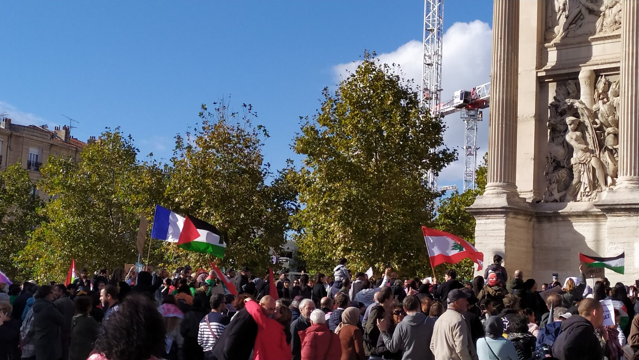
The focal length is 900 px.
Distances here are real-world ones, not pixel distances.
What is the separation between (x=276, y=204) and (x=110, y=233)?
1384cm

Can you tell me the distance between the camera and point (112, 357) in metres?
4.71

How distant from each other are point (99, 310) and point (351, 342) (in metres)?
4.25

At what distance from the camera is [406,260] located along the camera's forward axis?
32.3 metres

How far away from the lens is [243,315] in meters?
10.1

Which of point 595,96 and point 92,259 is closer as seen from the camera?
point 595,96

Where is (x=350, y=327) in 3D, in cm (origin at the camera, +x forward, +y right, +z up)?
(1095, 37, -178)

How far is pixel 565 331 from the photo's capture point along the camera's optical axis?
28.8 feet

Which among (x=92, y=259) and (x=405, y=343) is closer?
(x=405, y=343)

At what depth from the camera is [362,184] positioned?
3191cm

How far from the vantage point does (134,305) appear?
15.6 feet

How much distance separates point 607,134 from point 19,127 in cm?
5998

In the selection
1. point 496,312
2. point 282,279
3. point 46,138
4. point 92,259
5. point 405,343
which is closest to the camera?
point 405,343

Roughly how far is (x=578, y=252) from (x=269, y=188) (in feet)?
61.9

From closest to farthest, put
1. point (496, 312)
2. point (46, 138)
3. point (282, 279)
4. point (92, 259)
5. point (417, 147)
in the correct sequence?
point (496, 312) → point (282, 279) → point (417, 147) → point (92, 259) → point (46, 138)

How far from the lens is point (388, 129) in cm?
3281

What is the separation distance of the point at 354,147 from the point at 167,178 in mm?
16688

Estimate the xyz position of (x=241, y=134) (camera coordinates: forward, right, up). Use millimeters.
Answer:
(39062, -3391, 1974)

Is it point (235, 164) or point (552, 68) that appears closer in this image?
point (552, 68)

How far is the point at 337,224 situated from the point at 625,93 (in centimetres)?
1213

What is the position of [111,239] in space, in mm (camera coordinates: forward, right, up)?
(49469, -11359, -3237)

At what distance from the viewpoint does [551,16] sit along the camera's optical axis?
80.3 feet

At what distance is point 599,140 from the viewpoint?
2345 cm
